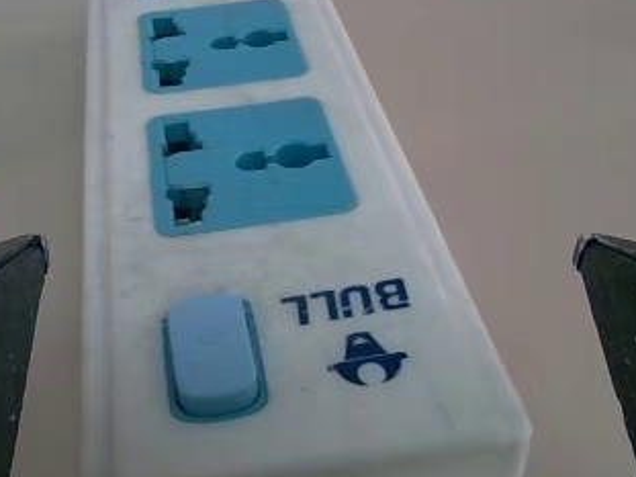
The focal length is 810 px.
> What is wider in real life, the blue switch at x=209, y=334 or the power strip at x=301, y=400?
The power strip
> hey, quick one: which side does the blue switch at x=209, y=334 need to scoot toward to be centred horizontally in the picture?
Right
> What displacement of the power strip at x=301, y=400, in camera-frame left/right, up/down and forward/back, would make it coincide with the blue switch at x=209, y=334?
Left by 1.1 cm / up by 0.7 cm / forward by 0.5 cm
